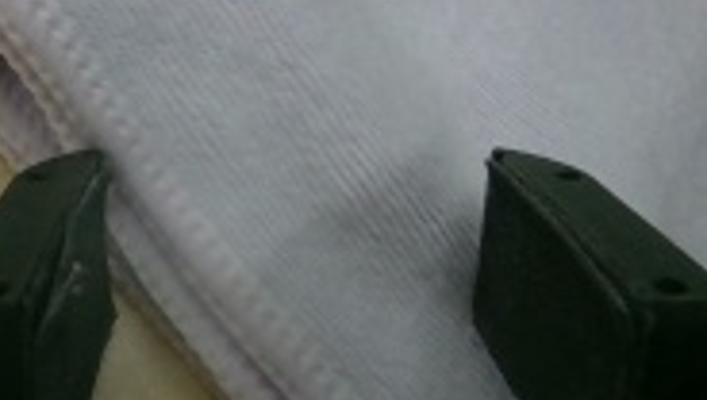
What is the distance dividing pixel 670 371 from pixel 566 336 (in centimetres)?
1.1

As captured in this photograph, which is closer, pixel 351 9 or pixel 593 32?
pixel 351 9

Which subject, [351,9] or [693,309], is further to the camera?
[351,9]

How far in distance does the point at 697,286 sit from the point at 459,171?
0.047 m

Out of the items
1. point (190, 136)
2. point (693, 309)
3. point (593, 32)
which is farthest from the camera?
point (593, 32)

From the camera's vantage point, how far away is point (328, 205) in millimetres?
101

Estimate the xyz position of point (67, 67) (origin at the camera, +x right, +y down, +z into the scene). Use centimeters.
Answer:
(-3.2, -1.5, 8.9)

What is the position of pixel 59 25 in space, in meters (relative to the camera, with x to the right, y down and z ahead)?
(-0.033, -0.020, 0.089)

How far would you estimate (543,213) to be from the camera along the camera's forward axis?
0.291ft

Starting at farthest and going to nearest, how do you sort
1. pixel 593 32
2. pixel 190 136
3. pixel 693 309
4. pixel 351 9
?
pixel 593 32 → pixel 351 9 → pixel 190 136 → pixel 693 309

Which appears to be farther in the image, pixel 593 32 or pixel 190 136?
pixel 593 32

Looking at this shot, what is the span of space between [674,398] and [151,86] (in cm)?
6.1

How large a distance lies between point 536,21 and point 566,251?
8.4 cm

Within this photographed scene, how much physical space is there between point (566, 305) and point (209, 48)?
50mm

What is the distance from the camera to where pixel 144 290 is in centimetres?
9.3

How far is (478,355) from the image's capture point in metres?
0.105

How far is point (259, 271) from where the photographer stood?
3.70 inches

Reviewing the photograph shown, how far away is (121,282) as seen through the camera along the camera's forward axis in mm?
93

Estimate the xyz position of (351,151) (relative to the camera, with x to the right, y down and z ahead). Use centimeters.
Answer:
(-0.1, -0.6, 10.7)

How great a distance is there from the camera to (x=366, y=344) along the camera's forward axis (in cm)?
9.8

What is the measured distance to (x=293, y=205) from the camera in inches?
3.90

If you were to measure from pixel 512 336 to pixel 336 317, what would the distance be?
19mm

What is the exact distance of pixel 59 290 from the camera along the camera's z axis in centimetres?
7.3
